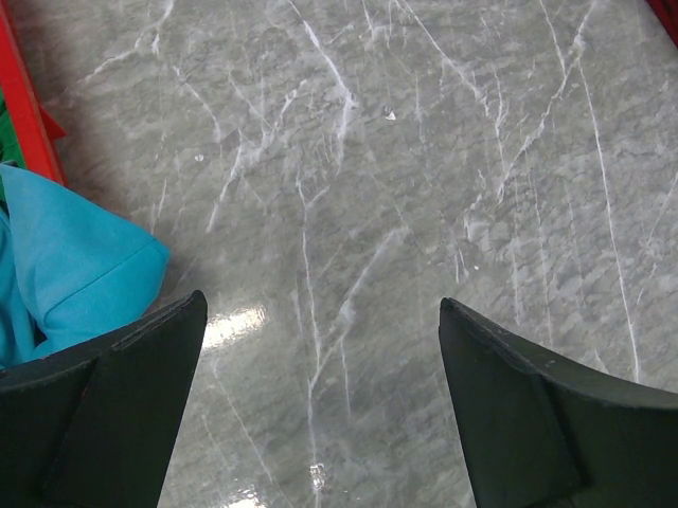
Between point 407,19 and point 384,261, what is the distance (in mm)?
253

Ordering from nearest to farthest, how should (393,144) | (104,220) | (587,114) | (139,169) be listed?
(104,220), (139,169), (393,144), (587,114)

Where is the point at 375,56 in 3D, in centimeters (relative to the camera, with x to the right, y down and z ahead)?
(3.7, -19.3, 39.8)

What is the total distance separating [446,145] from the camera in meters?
0.385

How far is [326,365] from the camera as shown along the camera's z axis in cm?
32.5

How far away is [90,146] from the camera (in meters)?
0.343

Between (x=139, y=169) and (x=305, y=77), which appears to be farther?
(x=305, y=77)

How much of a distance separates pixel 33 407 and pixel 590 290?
40.9cm

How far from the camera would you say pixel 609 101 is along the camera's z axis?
421 mm

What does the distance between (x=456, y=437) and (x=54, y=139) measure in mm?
406

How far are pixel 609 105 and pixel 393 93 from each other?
22.8 centimetres

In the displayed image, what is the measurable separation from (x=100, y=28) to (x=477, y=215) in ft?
1.242

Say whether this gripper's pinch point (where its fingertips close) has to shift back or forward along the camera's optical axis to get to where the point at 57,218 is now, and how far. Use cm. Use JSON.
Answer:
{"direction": "forward", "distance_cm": 8.9}

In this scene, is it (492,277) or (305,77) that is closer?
(492,277)

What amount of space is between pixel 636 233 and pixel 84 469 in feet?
1.501

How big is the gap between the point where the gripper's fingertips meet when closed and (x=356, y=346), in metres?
0.191

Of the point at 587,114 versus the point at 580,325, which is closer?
the point at 580,325

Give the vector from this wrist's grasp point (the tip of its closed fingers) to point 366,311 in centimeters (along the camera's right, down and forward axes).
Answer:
(2.9, 2.7, 19.0)

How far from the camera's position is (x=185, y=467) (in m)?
0.297

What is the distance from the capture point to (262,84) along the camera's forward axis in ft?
1.234

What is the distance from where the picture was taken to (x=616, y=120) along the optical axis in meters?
0.417

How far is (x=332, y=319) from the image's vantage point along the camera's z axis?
334 millimetres

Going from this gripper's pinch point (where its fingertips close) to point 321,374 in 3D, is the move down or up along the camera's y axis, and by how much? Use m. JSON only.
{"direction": "down", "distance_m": 0.074}

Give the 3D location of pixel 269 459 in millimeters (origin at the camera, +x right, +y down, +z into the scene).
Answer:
(-50, 150, 305)

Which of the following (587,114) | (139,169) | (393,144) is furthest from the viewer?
(587,114)

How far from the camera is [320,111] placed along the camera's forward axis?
0.377m

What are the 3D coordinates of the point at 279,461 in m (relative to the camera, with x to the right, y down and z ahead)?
(-0.043, 0.152, 0.305)
